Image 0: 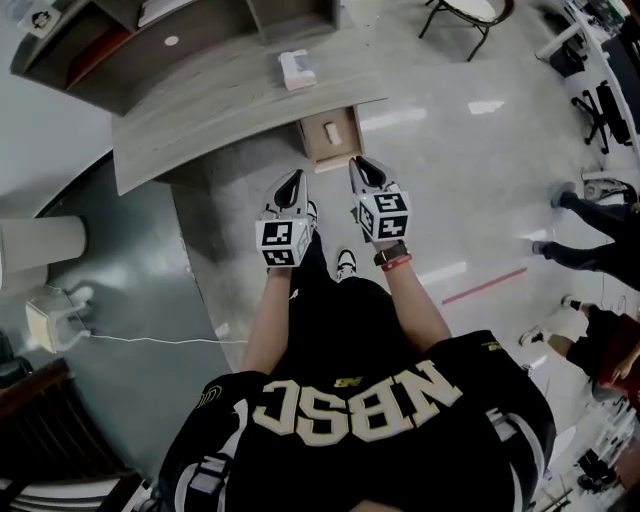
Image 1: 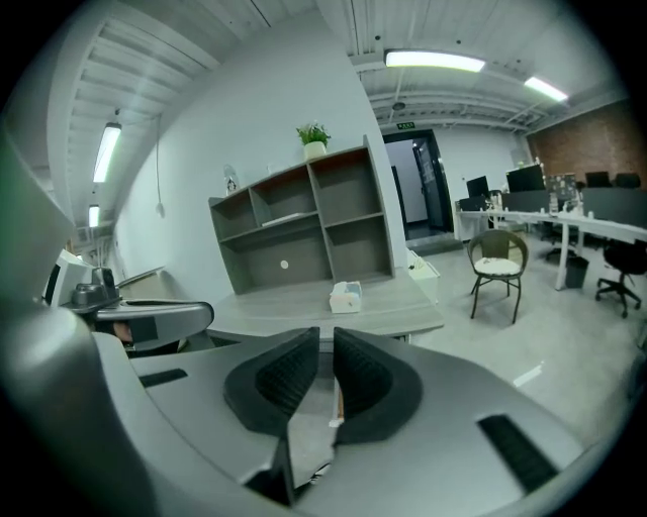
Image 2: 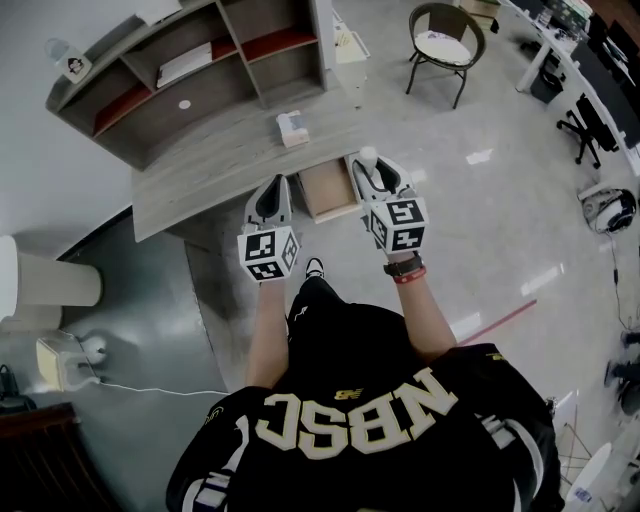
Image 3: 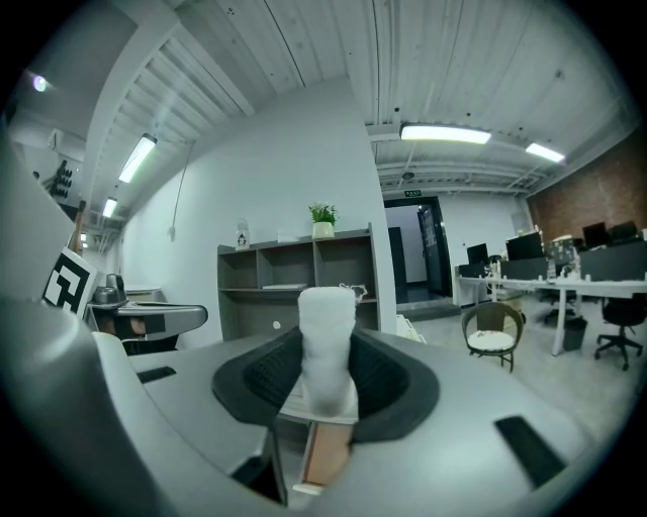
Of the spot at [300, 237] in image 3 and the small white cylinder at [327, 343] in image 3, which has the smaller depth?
small white cylinder at [327, 343] in image 3

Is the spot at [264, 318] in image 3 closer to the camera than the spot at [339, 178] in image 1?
No.

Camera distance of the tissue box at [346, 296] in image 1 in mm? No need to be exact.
436

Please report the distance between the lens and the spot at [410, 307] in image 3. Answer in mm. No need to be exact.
2800

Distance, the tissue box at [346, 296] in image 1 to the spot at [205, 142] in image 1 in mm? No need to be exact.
1322

